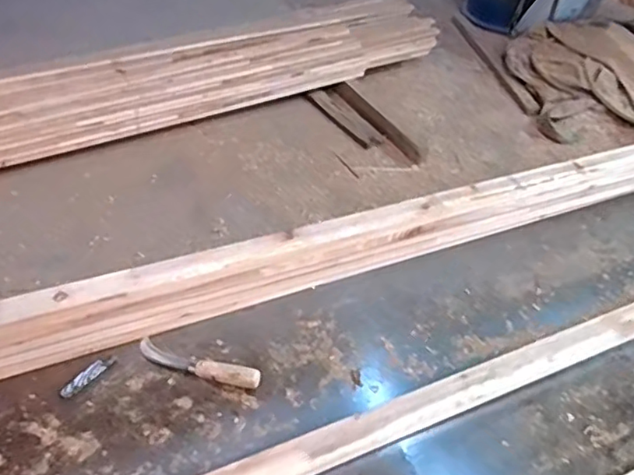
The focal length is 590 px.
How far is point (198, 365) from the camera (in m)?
0.771
